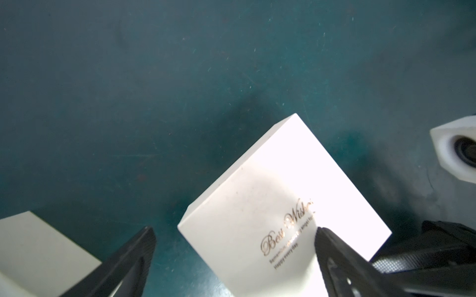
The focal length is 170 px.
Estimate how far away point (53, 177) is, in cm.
11.4
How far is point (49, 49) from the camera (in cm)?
11.9
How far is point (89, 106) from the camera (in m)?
0.119
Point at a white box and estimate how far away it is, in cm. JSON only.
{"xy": [285, 191], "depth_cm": 9.2}
